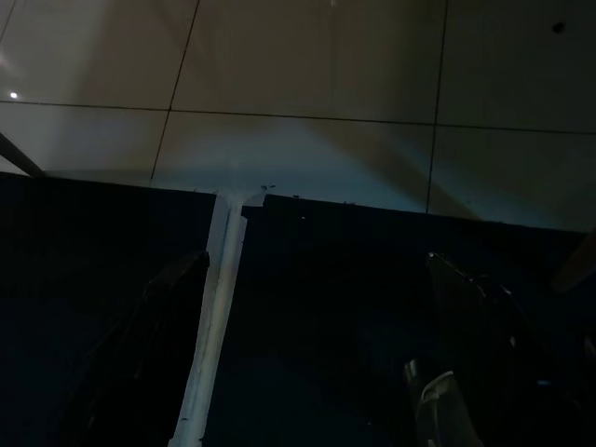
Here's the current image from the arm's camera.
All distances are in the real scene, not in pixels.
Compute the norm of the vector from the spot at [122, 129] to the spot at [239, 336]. 539 mm
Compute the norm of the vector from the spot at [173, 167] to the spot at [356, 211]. 404 mm
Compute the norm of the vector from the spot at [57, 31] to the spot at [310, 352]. 990 mm
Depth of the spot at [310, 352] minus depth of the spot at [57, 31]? -275 mm
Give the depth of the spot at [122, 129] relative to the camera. 858 mm
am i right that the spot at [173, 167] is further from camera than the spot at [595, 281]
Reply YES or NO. YES
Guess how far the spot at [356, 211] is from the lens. 725 mm
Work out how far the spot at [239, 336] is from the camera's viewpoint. 697 mm
